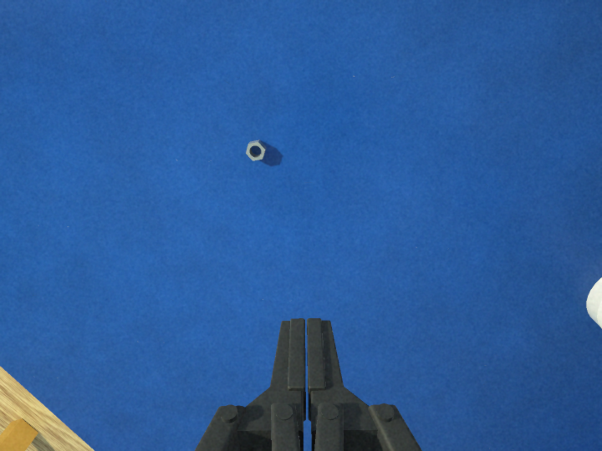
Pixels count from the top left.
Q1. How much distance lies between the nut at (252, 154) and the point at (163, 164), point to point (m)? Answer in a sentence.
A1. It comes to 0.089 m.

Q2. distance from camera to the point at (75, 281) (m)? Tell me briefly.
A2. About 0.413 m from the camera.

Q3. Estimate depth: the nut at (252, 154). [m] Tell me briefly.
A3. Approximately 0.329 m.

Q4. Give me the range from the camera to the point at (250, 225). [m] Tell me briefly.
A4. 0.367 m.

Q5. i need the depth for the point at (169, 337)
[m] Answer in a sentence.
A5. I'd say 0.446 m.

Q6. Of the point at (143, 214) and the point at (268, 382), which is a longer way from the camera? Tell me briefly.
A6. Looks like the point at (268, 382).

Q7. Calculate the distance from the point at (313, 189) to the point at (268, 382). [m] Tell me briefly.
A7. 0.281 m or so.

